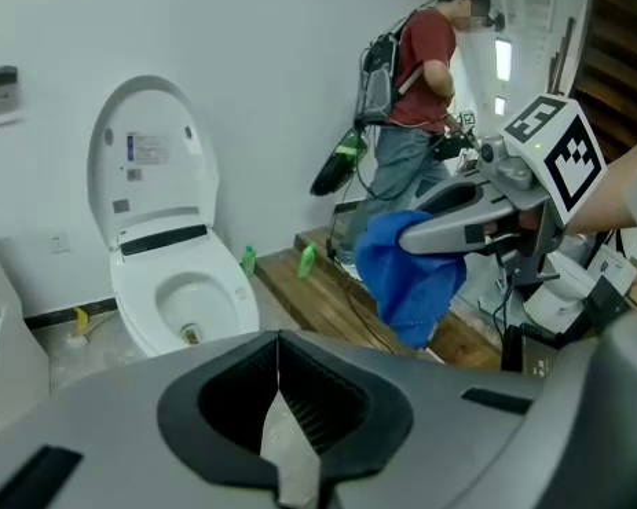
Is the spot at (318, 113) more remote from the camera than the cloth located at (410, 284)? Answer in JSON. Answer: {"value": true}
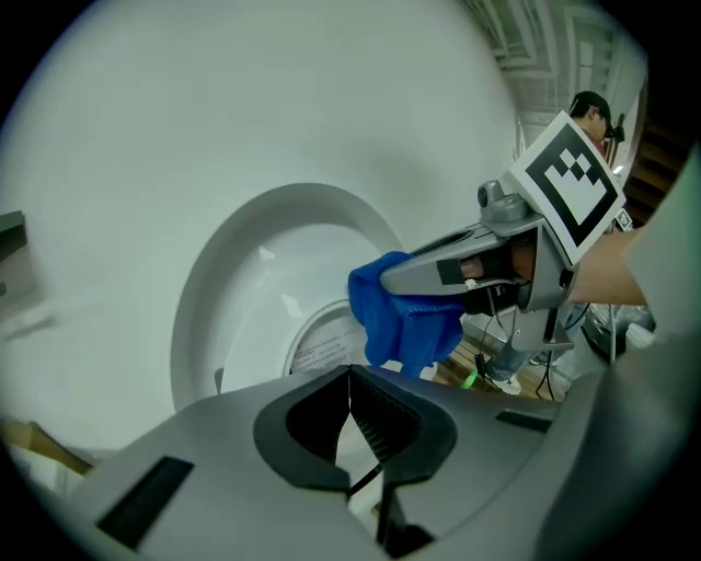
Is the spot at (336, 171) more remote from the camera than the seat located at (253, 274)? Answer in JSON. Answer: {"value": true}
